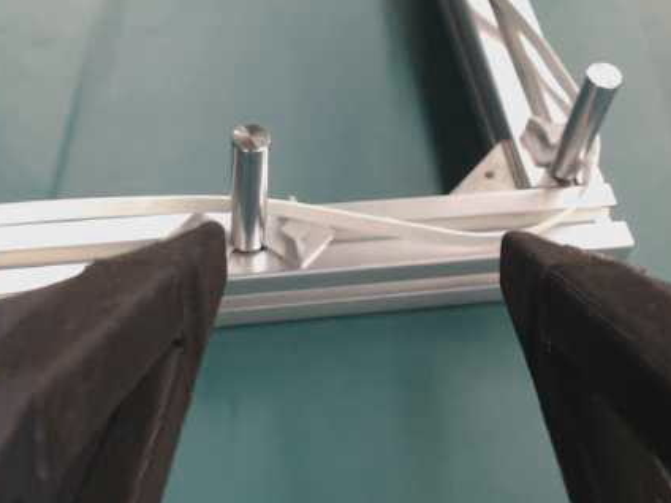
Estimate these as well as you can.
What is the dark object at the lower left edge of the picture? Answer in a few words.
A gripper finger

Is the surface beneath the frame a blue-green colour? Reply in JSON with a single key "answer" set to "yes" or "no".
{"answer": "yes"}

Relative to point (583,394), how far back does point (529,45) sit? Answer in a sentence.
How much farther point (529,45) is than point (583,394) from the camera: 29.9 centimeters.

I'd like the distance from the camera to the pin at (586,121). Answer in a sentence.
The camera depth at the pin at (586,121) is 35.6 centimeters.

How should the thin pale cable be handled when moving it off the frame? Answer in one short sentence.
Lift it gently and ease it clear of the upright posts without yanking or kinking it.

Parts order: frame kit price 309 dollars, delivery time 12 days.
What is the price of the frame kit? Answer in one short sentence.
The frame kit costs 309 dollars.

